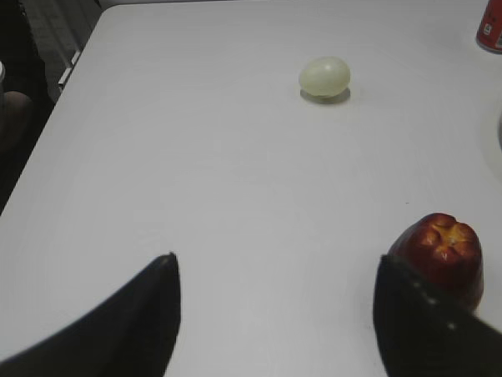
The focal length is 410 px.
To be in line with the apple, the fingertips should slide 114 mm to the right.
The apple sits 281 mm from the camera.
